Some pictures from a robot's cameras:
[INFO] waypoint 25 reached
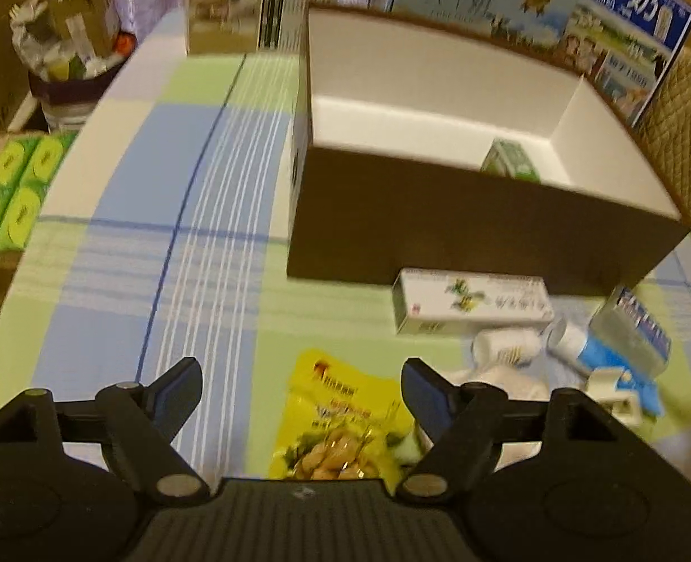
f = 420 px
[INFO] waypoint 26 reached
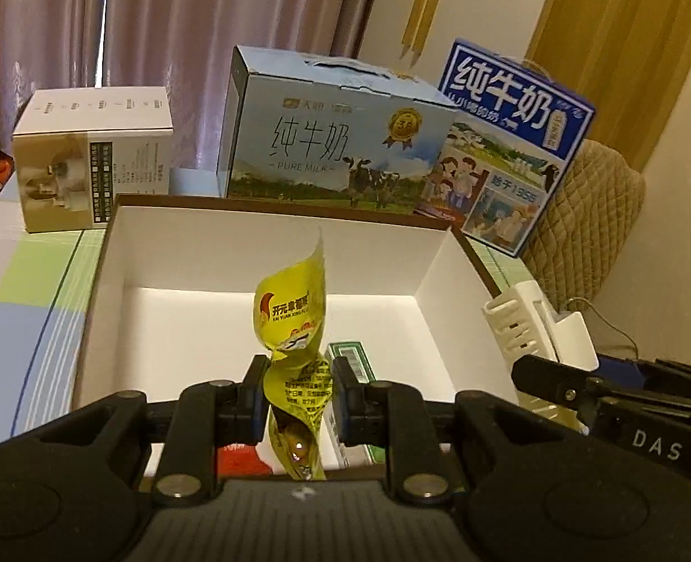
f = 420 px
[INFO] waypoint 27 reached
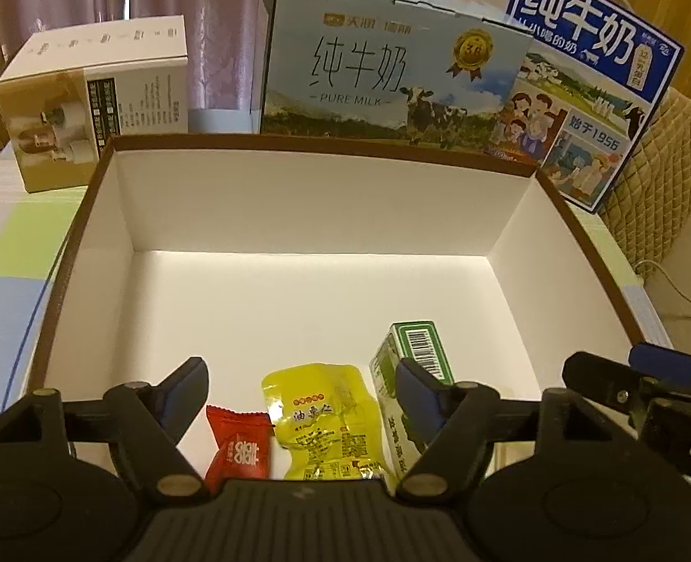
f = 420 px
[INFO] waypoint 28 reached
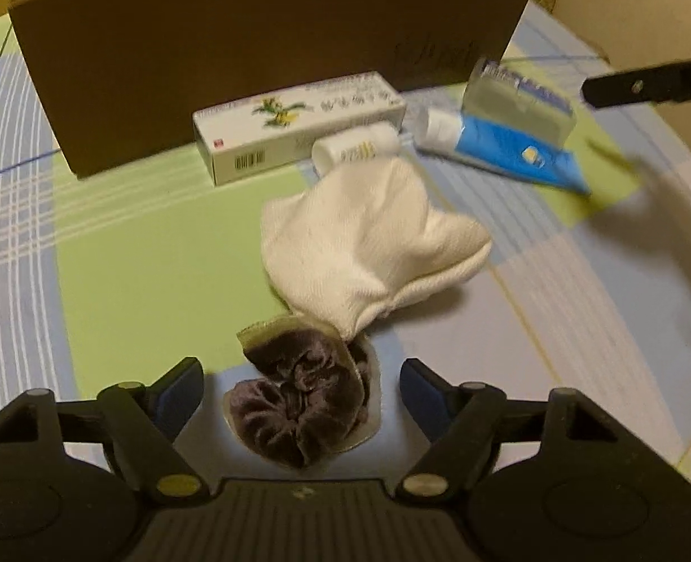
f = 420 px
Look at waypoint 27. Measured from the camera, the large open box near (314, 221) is 0.336 m away.
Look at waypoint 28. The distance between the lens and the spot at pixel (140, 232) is 0.203 m.
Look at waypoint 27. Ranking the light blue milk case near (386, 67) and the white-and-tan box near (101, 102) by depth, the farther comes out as the light blue milk case.
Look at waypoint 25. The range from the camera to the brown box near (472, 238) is 0.275 m.
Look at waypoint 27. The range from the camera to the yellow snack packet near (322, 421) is 0.256 m.
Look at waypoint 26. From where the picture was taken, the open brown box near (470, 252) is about 0.420 m away.
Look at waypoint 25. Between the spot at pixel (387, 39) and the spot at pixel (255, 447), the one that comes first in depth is the spot at pixel (255, 447).
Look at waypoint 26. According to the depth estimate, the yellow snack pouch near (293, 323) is 0.136 m from the camera.
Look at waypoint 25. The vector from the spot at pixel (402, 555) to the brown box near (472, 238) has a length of 0.249 m.
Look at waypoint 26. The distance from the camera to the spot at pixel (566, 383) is 0.168 m.
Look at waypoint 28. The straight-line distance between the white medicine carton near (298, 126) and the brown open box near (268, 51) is 0.047 m.
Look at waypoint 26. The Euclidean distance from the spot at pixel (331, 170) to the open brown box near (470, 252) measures 0.200 m.
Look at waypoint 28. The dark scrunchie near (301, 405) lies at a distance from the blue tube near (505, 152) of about 0.213 m.
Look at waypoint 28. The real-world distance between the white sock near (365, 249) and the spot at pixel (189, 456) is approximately 0.112 m.
